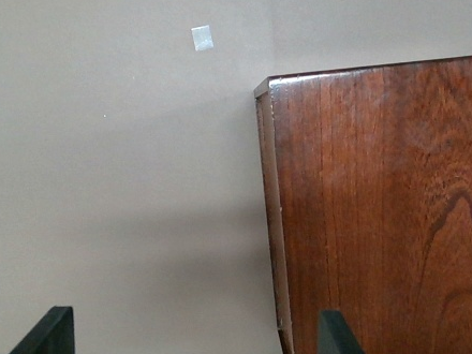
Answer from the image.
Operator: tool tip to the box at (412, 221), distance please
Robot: 26.4 cm.
